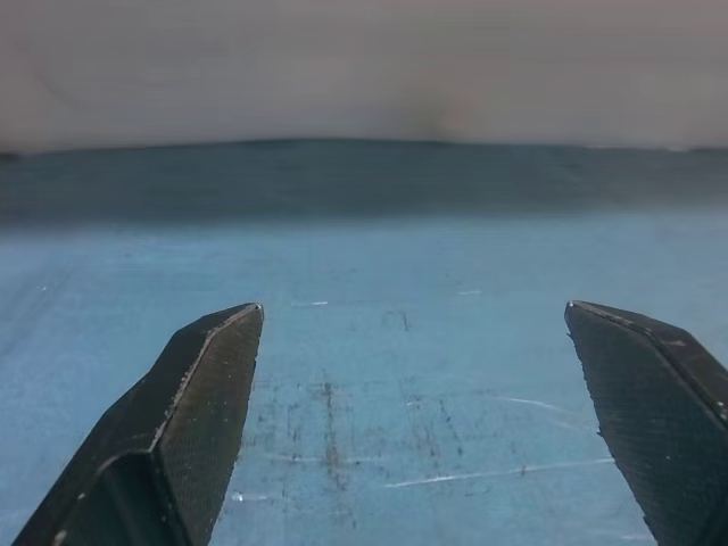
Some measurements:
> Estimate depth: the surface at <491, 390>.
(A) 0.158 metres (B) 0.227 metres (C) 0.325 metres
(B)
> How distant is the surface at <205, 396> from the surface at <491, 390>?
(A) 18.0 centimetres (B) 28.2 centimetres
(A)
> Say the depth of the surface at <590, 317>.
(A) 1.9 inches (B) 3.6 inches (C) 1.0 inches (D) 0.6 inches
(B)
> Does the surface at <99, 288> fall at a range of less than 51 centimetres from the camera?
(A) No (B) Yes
(B)
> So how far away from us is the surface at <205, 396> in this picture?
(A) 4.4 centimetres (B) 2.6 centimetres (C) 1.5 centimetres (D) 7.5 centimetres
(D)
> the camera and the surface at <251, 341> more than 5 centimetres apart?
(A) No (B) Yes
(B)
